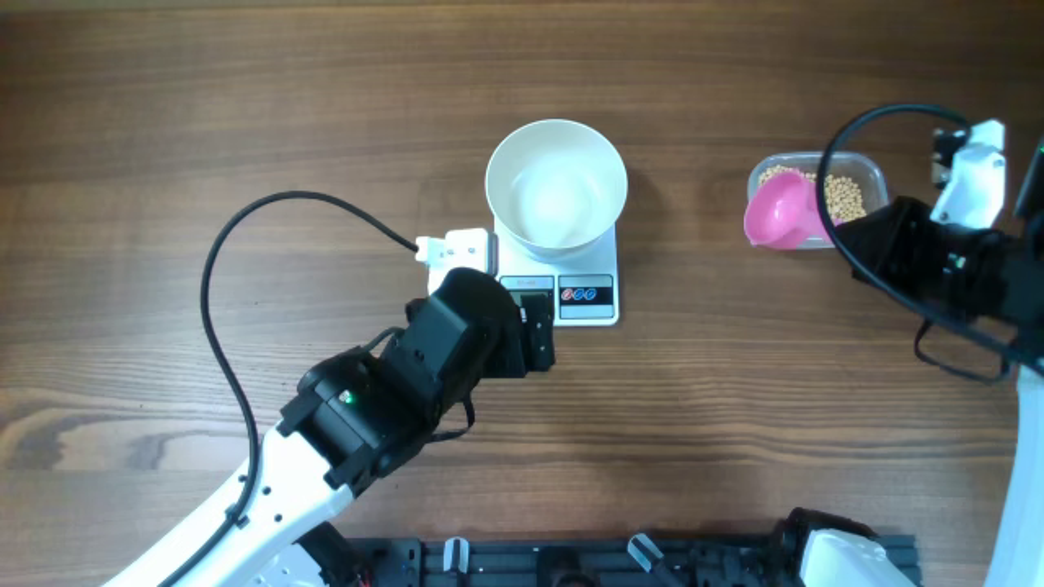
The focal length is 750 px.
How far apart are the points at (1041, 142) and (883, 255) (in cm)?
11.5
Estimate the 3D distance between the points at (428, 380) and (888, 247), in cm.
33.7
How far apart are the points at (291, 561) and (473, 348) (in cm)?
29.1
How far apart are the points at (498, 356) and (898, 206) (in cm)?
32.7
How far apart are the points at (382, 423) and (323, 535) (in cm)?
27.9
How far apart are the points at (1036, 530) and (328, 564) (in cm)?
54.1
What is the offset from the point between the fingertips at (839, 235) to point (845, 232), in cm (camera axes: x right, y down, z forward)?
-0.1, -0.2, -1.4
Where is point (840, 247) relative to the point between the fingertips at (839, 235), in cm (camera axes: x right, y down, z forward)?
-0.5, 1.1, -1.5
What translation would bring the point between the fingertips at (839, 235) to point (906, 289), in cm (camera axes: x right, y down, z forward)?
1.0, 4.6, -9.2
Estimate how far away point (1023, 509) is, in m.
0.400
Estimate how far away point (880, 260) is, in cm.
52.8
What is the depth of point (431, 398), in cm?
51.4
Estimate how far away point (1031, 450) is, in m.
0.404
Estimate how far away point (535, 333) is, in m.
0.638
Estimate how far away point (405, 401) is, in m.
0.526
